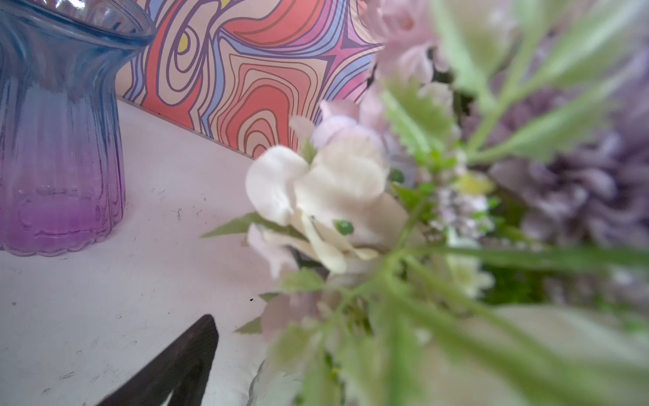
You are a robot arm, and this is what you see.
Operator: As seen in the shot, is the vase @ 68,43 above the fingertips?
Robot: yes
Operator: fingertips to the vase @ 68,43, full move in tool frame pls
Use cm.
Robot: 14.6 centimeters to the left, 10.4 centimeters up and 9.0 centimeters forward
